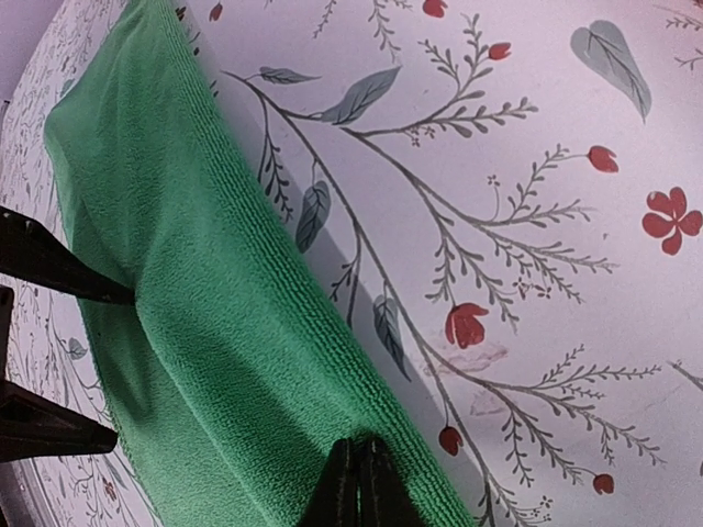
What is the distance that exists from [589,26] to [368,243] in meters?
0.09

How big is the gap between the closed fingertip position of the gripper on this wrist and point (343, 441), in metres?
0.01

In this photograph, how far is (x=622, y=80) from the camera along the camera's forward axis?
7.4cm

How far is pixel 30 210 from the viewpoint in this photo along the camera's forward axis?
245mm

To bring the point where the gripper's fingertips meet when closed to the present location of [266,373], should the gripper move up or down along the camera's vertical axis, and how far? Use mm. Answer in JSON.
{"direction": "up", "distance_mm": 18}

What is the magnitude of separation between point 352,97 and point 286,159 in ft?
0.10

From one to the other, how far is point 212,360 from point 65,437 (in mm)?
75

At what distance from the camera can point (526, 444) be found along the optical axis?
80 millimetres

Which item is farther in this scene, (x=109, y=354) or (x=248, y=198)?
(x=109, y=354)

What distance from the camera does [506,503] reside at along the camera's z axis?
8.0cm

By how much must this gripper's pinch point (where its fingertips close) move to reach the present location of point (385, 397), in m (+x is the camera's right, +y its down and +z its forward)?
(0.007, -0.016, 0.000)

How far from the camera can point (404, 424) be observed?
0.299 feet

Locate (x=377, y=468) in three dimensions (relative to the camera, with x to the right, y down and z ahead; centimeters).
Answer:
(0.5, 4.6, 7.5)

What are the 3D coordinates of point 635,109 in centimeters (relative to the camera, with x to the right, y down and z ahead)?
(7.3, -3.9, 7.3)

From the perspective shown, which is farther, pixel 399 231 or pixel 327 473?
pixel 399 231

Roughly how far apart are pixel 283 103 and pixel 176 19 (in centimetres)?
10.7

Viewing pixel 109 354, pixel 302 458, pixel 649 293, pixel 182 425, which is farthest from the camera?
pixel 109 354

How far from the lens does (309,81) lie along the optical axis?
0.12 meters

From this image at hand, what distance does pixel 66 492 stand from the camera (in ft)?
0.66

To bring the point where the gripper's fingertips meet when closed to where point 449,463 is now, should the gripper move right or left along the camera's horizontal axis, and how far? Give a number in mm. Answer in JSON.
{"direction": "right", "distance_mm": 24}

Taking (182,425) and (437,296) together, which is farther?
(182,425)

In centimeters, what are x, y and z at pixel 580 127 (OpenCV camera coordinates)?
(5.8, -3.4, 8.0)

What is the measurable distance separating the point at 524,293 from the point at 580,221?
2.3cm

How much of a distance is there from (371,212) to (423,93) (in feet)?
0.12

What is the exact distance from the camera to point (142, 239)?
0.443ft

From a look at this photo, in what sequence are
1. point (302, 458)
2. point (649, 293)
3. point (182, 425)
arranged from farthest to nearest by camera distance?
point (182, 425)
point (302, 458)
point (649, 293)

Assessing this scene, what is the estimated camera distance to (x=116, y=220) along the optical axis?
14.5cm
